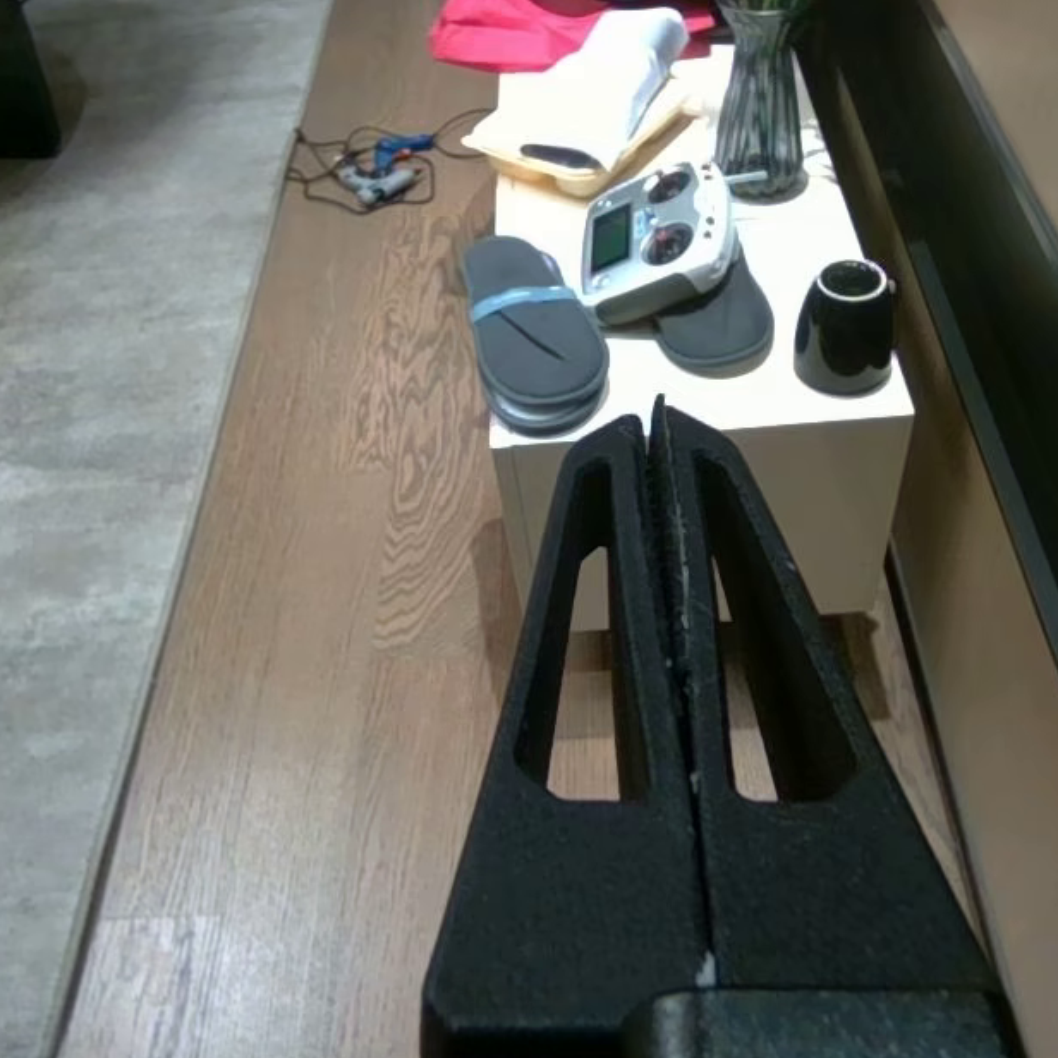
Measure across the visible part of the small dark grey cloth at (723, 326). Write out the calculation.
Actual span ≈ 8.1 cm
Edges: (701, 297), (752, 363)
Apparent span = √((752 - 701)² + (363 - 297)²) = 83 px
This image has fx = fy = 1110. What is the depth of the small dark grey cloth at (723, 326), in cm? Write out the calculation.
Depth = focal length × actual span / apparent span = 1110 × 8.1 / 83 = 108.3 cm
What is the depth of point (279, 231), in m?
1.931
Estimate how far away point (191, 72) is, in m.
2.327
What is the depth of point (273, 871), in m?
1.160
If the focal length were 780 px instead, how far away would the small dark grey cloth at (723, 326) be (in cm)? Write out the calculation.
Depth = focal length × actual span / apparent span = 780 × 8.1 / 83 = 76.1 cm
